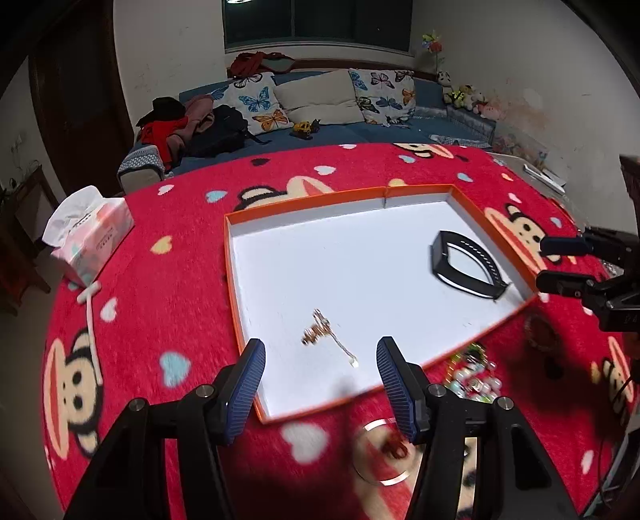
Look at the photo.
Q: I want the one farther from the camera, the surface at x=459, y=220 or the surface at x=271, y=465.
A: The surface at x=459, y=220
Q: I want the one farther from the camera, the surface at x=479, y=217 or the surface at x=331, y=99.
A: The surface at x=331, y=99
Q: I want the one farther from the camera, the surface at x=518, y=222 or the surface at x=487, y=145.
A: The surface at x=487, y=145
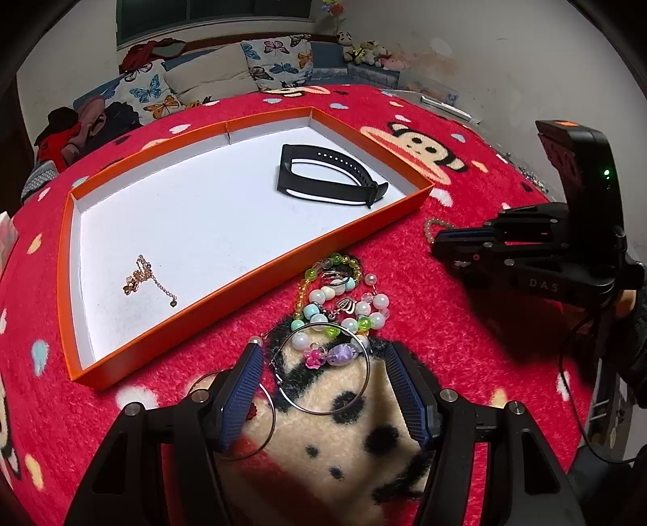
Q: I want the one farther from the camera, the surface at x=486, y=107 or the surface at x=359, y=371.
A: The surface at x=486, y=107
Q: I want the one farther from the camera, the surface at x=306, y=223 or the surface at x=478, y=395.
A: The surface at x=306, y=223
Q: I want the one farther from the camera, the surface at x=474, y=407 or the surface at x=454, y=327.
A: The surface at x=454, y=327
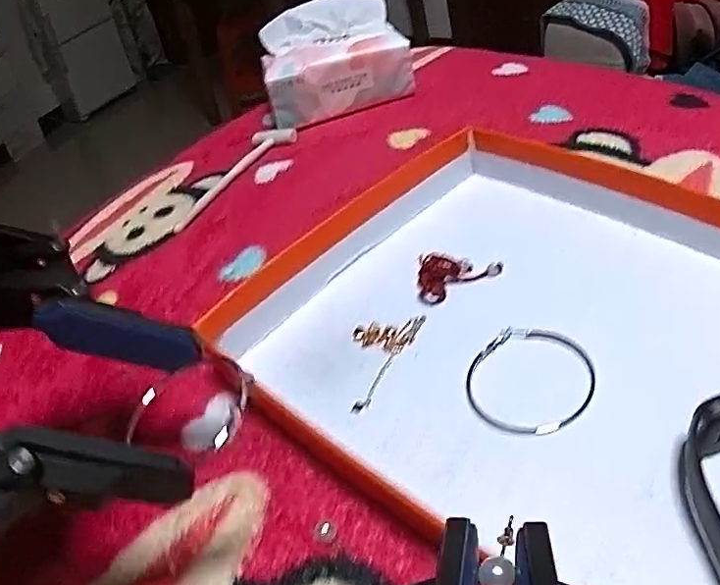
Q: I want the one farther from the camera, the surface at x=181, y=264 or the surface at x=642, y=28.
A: The surface at x=642, y=28
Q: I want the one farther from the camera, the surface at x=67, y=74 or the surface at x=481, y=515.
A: The surface at x=67, y=74
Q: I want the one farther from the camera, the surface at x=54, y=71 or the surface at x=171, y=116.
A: The surface at x=54, y=71
